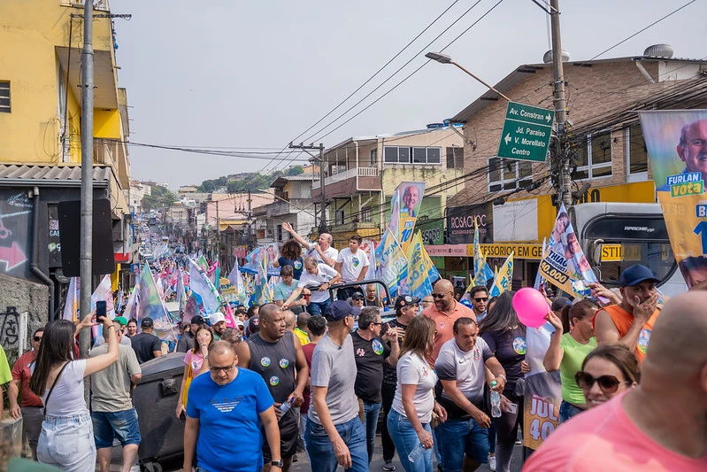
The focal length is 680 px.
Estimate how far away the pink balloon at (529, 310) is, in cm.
543.4
